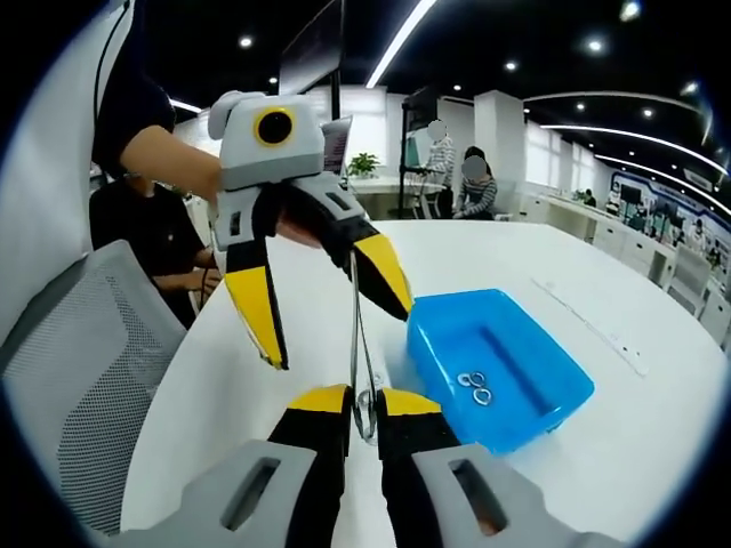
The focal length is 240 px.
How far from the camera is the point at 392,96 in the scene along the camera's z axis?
3.405m

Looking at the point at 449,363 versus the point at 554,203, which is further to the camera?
the point at 554,203

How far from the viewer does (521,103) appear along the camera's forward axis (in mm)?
2680

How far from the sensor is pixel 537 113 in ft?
9.993

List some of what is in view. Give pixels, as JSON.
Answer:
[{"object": "thin metal tweezers", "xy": [358, 332]}]

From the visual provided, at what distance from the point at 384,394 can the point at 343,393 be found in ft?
0.059

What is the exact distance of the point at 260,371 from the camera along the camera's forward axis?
0.208 metres

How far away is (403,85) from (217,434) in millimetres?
4764

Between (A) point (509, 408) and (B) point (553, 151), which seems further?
(B) point (553, 151)

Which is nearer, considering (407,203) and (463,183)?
(463,183)

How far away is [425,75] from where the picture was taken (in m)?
2.828

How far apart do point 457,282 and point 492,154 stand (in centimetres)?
389.9

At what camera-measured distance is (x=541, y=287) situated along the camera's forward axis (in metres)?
0.350

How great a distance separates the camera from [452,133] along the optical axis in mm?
3679

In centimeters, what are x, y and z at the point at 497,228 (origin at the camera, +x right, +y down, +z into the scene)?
(43.3, -16.3, 70.8)

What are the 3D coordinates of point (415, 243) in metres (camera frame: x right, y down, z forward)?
(0.111, -0.079, 0.546)

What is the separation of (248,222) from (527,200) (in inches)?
136.07

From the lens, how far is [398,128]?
366.4 cm
